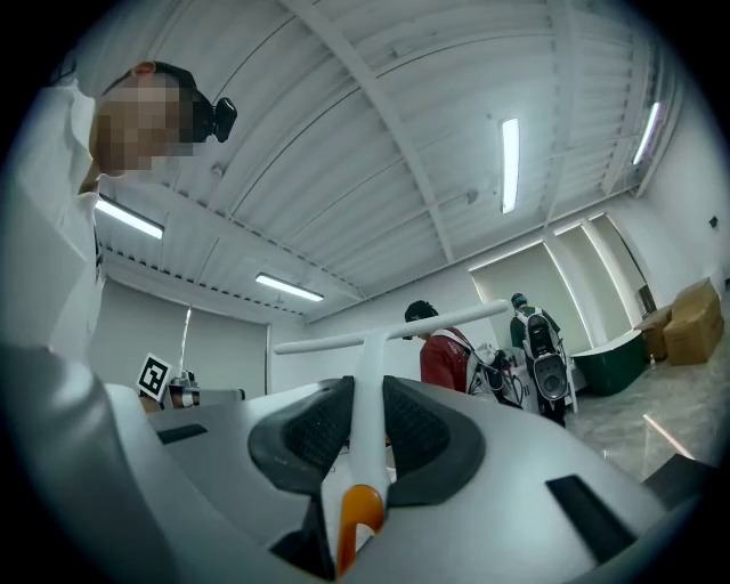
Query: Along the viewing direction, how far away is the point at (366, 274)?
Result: About 323 cm
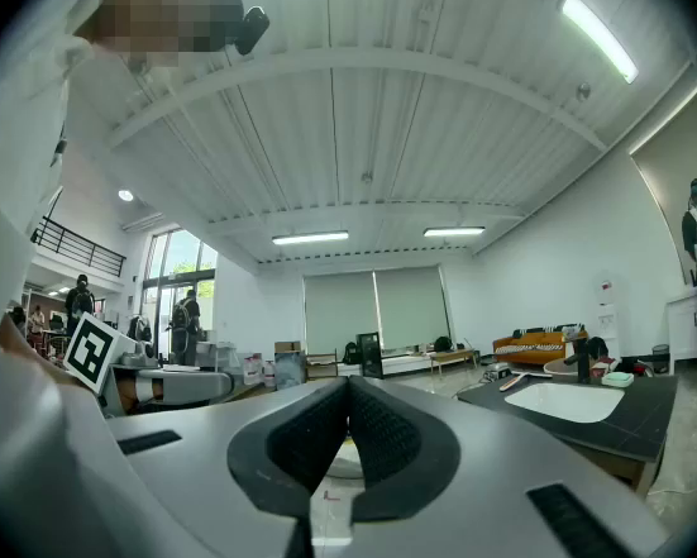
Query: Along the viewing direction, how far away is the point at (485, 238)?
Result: About 406 cm
